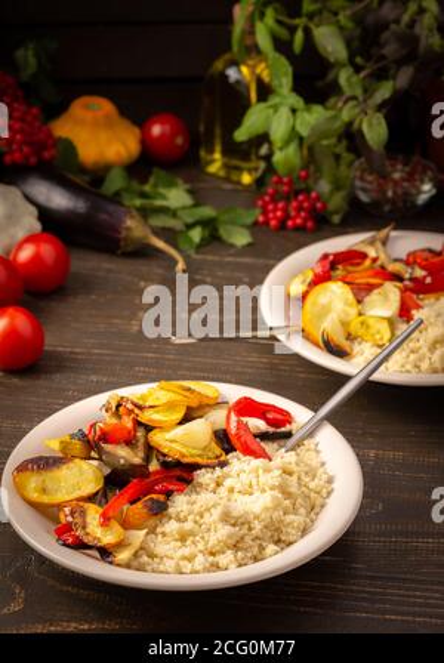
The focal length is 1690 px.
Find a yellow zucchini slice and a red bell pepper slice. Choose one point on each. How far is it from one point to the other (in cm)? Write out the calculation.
Yellow zucchini slice: at (56, 480), depth: about 118.1 cm
Red bell pepper slice: at (142, 490), depth: about 118.1 cm
Offset across the image: about 6.0 cm
Depth offset = 118.1 - 118.1 = 0.0 cm
Straight-line distance = sqrt(offset across the image^2 + depth offset^2) = sqrt(6.0^2 + 0.0^2) = 6.0 cm
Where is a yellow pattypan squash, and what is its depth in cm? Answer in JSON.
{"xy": [98, 133], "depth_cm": 182.8}
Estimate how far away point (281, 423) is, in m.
1.257
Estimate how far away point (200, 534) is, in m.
1.144
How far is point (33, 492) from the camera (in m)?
1.171
